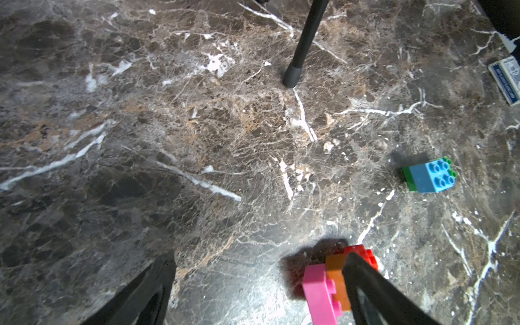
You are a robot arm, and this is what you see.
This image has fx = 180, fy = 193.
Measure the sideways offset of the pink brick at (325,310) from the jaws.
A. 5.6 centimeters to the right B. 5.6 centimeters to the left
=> A
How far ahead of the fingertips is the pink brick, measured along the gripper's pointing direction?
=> 1.6 centimeters
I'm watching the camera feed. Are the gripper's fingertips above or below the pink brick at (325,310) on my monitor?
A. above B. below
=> A
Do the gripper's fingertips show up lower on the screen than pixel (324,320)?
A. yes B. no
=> B
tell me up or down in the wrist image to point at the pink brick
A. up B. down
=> B
